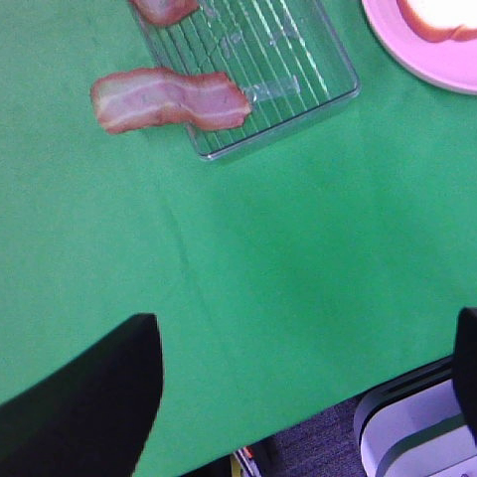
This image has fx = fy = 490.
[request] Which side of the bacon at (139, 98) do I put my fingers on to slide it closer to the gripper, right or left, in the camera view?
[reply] Left.
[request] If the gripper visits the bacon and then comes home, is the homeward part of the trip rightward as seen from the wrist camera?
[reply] Yes.
